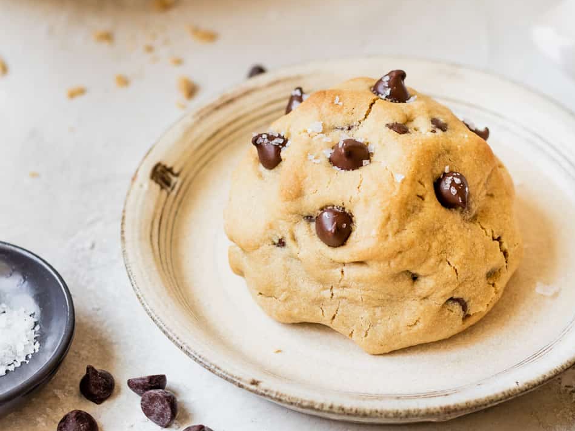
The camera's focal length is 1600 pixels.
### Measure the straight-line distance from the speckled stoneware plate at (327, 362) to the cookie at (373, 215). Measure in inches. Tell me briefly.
Looks like 1.8 in.

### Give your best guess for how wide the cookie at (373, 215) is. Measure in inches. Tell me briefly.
Close to 3.3 in.

